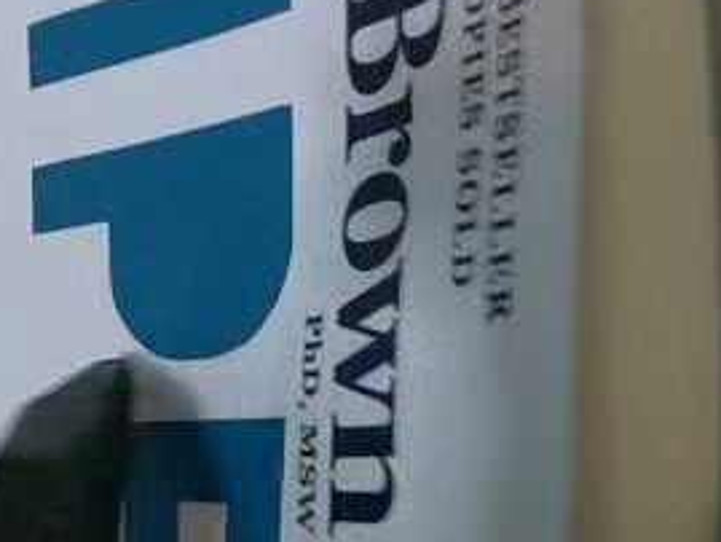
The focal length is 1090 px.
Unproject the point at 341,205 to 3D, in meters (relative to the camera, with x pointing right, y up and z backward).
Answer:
(-0.002, 0.006, -0.105)

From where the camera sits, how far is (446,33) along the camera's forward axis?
0.324 feet

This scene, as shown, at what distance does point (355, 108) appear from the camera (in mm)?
107

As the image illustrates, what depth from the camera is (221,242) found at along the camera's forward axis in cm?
9.3

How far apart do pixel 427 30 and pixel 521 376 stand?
0.034 metres

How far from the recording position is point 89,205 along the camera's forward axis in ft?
0.360

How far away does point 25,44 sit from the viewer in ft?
0.395

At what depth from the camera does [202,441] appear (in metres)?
0.109

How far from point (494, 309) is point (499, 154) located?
13 millimetres

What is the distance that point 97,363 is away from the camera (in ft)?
0.368

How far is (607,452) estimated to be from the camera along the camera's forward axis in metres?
0.081

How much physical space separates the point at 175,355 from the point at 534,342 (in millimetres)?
44

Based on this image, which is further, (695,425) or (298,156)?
(298,156)

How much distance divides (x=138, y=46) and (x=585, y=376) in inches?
2.17

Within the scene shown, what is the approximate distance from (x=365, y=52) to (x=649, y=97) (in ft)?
0.099

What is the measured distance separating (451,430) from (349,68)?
0.126ft

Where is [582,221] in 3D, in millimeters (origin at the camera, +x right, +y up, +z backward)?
(17, 4, -85)

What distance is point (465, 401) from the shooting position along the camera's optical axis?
0.089m

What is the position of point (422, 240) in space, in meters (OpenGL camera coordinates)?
(0.005, 0.003, -0.097)
